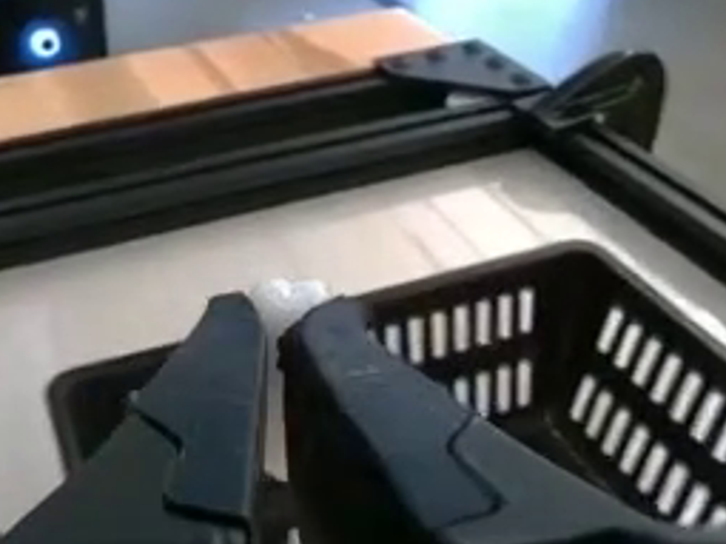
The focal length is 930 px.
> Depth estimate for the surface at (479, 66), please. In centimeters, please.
Around 45.6 cm
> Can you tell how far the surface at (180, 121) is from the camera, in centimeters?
Around 41.0 cm
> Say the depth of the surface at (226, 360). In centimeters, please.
Around 8.6 cm
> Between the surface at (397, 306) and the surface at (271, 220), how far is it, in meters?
Around 0.138 m
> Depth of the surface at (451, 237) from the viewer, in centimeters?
Around 37.0 cm
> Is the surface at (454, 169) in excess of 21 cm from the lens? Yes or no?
Yes
